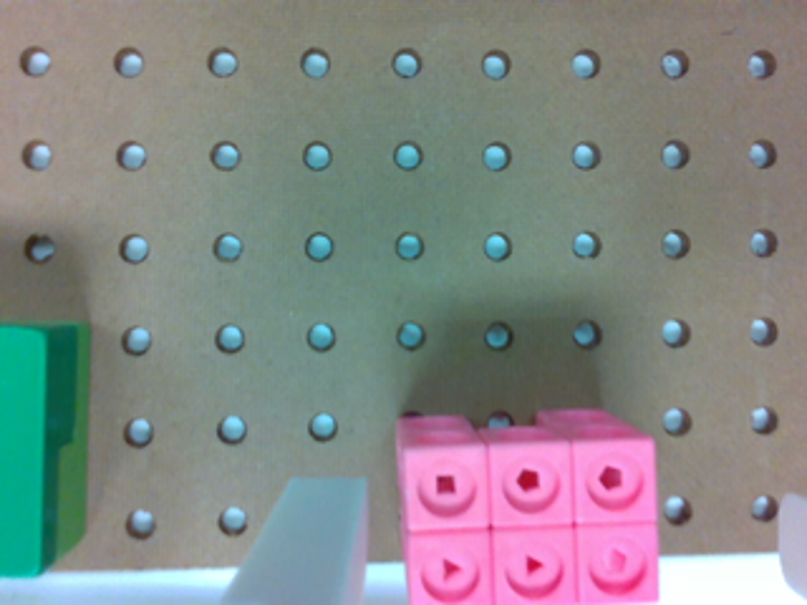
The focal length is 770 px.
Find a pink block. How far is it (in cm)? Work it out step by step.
Location: (528, 457)
Edges: (525, 427), (525, 525)
Size in pixels = 525 − 427 = 98 px
Real size ≈ 2.5 cm
Distance = focal length × real size ÷ size in pixels = 770 × 2.5 ÷ 98 = 19.6 cm
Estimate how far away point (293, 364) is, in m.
0.216
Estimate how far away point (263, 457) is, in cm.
21.6
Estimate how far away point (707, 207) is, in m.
0.221
